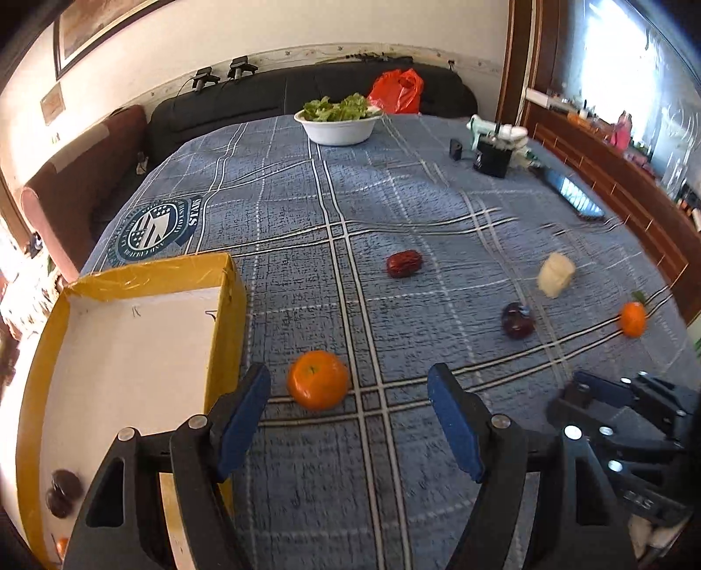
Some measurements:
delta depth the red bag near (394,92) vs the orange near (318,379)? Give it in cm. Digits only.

65.9

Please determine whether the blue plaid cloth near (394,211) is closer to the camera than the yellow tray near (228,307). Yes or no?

No

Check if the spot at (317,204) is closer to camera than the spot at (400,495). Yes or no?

No

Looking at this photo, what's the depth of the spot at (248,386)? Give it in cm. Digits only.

9.2

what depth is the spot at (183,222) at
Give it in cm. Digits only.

27.6

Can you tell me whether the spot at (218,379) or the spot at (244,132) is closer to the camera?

spot at (218,379)

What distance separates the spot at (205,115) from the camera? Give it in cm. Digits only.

101.6

